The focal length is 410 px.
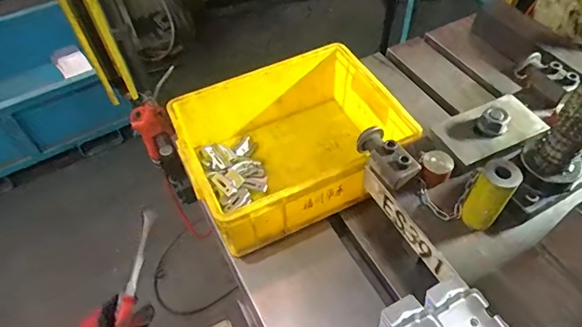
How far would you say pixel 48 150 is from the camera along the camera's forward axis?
2.029 meters

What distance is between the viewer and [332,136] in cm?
78.5

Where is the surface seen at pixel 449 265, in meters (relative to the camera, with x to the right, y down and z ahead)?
(0.192, 0.124, 0.502)

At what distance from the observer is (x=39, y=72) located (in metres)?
2.157

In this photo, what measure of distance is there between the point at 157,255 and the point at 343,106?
1.172 m

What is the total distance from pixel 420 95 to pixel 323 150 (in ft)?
0.821

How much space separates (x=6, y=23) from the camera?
1936mm

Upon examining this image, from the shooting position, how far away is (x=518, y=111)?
24.27 inches

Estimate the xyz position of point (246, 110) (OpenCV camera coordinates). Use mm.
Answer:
(-83, -99, 772)

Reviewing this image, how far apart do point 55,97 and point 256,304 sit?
5.172 feet

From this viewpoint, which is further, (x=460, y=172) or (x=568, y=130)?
(x=460, y=172)

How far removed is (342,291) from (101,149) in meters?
1.877

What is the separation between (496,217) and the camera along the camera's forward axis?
50.7 cm

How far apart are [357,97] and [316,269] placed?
311mm

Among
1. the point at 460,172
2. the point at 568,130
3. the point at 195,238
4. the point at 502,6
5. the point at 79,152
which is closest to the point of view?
the point at 568,130

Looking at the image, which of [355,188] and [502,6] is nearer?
[355,188]

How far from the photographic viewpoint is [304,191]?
587mm

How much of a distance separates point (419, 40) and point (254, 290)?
67.8 cm

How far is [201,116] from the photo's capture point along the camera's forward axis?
0.737m

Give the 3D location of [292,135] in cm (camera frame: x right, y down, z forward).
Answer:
(0.4, -5.3, 79.1)

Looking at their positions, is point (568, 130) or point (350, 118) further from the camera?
point (350, 118)

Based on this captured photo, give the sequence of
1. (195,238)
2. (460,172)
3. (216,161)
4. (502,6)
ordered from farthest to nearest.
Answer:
(195,238) > (502,6) > (216,161) > (460,172)

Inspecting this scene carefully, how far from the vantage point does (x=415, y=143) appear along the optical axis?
0.615m
